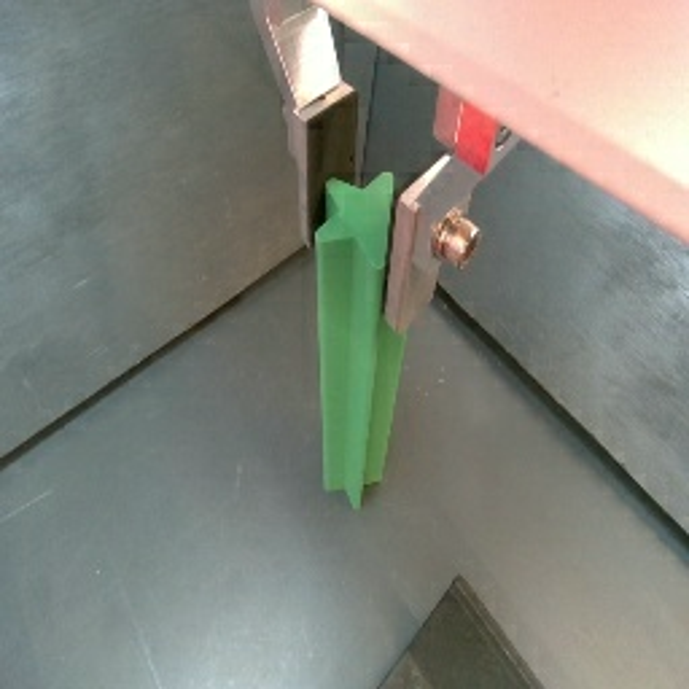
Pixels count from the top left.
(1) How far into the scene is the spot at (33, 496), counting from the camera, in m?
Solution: about 0.248 metres
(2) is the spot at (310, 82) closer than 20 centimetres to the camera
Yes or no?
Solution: yes
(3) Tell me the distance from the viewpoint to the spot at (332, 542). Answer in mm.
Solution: about 237 millimetres
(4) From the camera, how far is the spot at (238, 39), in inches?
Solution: about 11.8 inches
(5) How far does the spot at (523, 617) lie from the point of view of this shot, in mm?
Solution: about 219 millimetres
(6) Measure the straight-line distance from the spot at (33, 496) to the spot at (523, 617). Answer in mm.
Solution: about 283 millimetres
